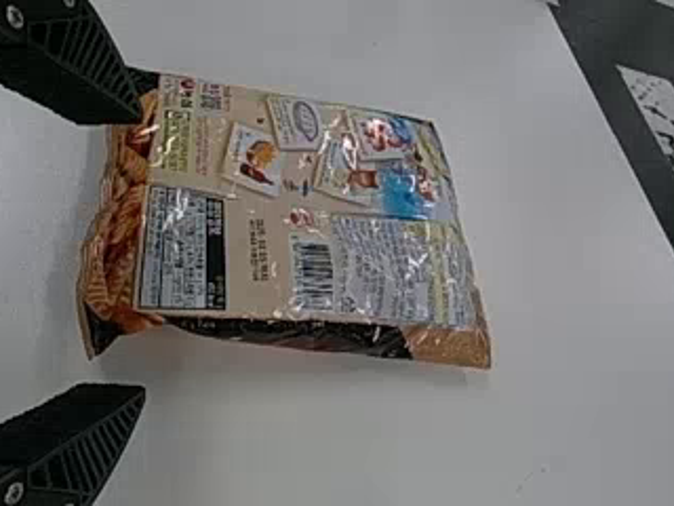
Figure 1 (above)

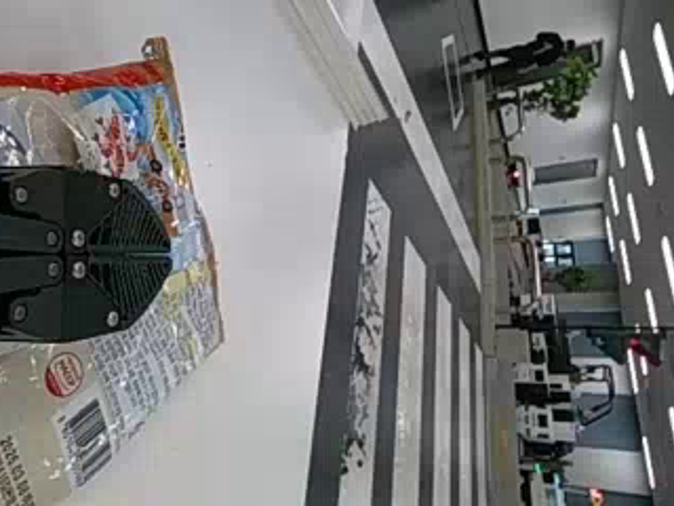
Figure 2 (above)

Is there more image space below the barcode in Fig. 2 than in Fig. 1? no
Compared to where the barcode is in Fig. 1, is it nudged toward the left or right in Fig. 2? left
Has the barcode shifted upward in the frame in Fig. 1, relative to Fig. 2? yes
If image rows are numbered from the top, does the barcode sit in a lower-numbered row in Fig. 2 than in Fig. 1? no
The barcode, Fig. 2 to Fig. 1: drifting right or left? right
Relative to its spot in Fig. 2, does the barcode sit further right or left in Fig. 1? right
